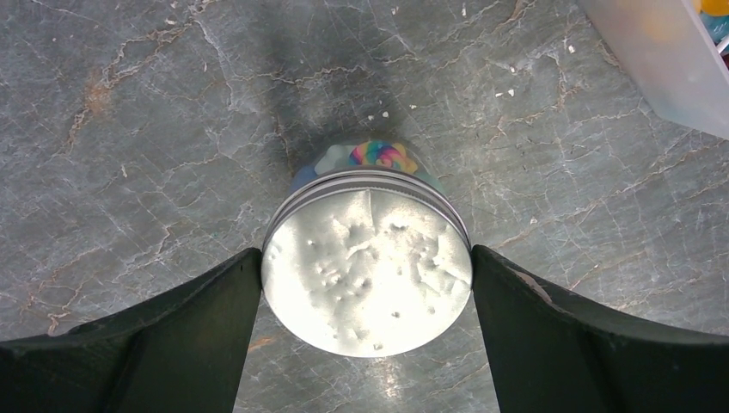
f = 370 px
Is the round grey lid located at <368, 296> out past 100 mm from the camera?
yes
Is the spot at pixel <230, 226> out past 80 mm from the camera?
yes
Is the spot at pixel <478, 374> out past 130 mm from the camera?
yes
